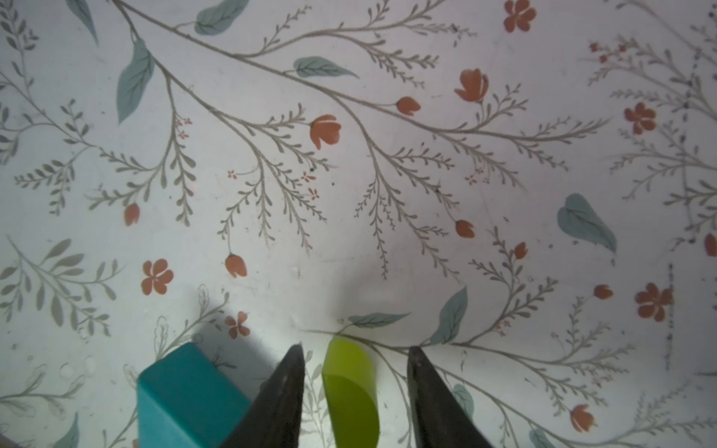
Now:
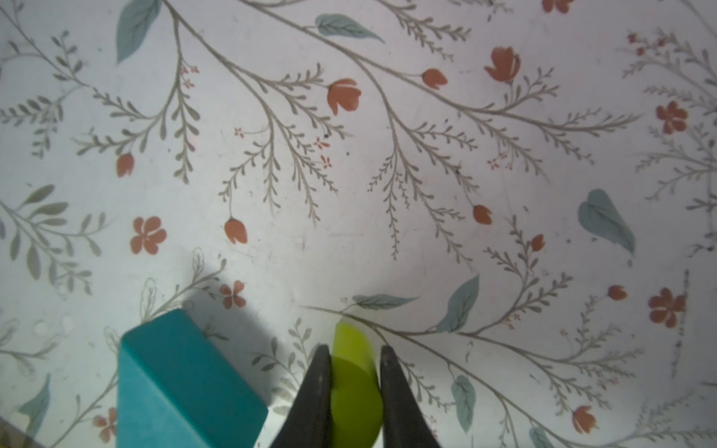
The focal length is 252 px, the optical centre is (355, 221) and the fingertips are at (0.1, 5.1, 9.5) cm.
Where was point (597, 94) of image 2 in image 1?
[565, 104]
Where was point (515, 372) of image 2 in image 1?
[510, 377]
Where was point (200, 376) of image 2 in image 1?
[211, 404]
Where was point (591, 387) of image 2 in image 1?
[586, 386]
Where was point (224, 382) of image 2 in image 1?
[234, 408]
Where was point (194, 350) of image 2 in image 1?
[205, 380]
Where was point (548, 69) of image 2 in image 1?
[515, 85]
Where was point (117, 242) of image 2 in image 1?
[129, 286]
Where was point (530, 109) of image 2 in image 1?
[502, 124]
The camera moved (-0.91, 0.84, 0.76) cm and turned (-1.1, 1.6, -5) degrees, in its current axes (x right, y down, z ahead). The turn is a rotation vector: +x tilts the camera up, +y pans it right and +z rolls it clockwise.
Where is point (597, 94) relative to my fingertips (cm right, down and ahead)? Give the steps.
In image 1: (565, 104)
Lens distortion: small
Without the rotation = (565, 104) rotated by (1.1, -1.6, 5) degrees = (564, 119)
Parallax in x = 564 - 597 = -33 px
Pixels from centre = 564 - 355 = 209 px
Depth = (focal length * move right - pixels from centre * move ahead) / parallax = (252 * (-0.91) - 209 * 0.76) / (-33) = (-229.32 - 158.84) / (-33) = -388.16 / (-33) = 11.8 cm
Right of the camera ~ 11.4 cm
Down from the camera ~ -5.5 cm
From the fingertips = (right, down, depth) - fingertips = (11.4, -5.5, 11.8) - (0.1, 5.1, 9.5) = (11.3, -10.6, 2.3) cm
Between the fingers? no
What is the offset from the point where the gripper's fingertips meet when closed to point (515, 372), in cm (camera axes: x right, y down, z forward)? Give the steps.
In image 1: (510, 377)
Lens distortion: small
Without the rotation = (510, 377) rotated by (1.1, -1.6, 5) degrees = (485, 380)
Parallax in x = 485 - 515 = -30 px
Pixels from centre = 485 - 355 = 130 px
Depth = (focal length * move right - pixels from centre * move ahead) / parallax = (252 * (-0.91) - 130 * 0.76) / (-30) = (-229.32 - 98.8) / (-30) = -328.12 / (-30) = 10.9 cm
Right of the camera ~ 6.9 cm
Down from the camera ~ 6.1 cm
From the fingertips = (right, down, depth) - fingertips = (6.9, 6.1, 10.9) - (0.1, 5.1, 9.5) = (6.8, 1.0, 1.4) cm
Between the fingers? no
